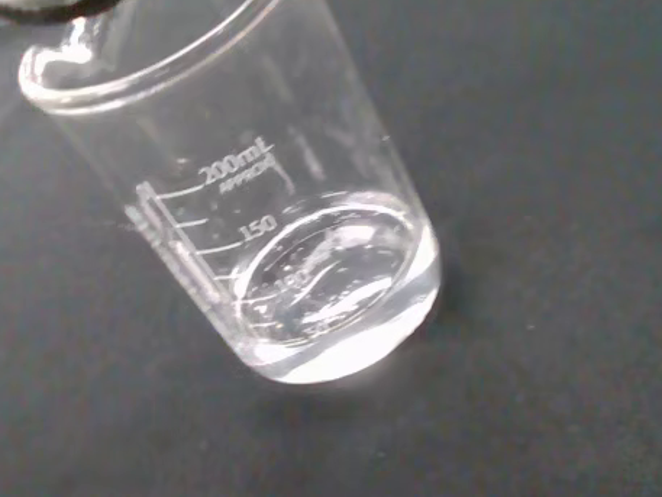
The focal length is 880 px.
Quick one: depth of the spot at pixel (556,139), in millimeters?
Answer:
269 mm.
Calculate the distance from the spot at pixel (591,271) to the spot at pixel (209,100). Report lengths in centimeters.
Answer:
10.8 cm.
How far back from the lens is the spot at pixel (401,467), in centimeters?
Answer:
20.6 cm.
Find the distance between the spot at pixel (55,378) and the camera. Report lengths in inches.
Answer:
11.3 in.
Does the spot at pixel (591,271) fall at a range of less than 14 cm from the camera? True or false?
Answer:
False.
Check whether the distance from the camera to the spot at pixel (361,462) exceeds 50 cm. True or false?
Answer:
False.
